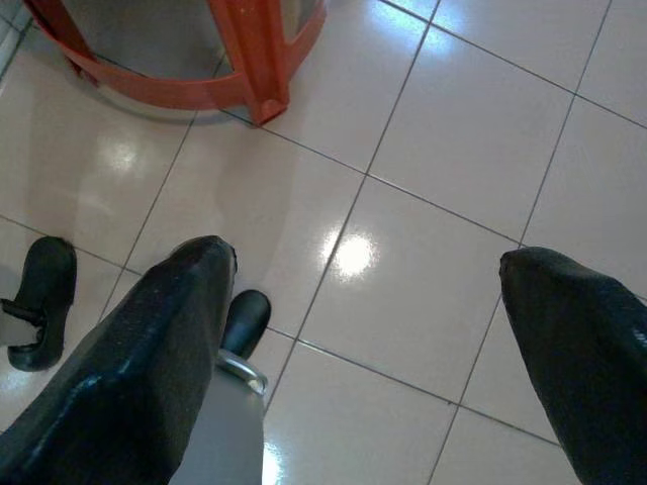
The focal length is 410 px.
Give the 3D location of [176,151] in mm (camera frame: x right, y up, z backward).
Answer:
(-231, 138, -641)

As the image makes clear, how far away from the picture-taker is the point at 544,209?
731mm

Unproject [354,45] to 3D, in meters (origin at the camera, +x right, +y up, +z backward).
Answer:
(0.052, 0.326, -0.690)

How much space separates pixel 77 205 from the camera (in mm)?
616

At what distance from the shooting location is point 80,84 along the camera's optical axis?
62.3cm

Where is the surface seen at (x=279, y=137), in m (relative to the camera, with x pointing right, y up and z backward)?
(-0.071, 0.164, -0.663)

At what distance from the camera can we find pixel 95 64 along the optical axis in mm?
508

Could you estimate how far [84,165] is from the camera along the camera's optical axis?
620mm

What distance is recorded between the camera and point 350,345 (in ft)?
2.176

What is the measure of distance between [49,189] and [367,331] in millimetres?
537

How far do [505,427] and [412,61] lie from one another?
2.129ft

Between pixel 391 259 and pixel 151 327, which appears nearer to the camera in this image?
pixel 151 327

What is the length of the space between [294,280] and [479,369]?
349 mm

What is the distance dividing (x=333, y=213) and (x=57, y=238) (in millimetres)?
419

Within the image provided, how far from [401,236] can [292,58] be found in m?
0.326

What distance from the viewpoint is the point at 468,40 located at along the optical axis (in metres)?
0.725

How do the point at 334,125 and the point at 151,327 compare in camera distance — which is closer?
the point at 151,327

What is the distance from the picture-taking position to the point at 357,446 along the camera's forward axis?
2.142ft

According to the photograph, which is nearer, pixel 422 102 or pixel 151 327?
pixel 151 327

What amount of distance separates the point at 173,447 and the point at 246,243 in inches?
23.34

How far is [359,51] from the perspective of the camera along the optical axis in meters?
0.691
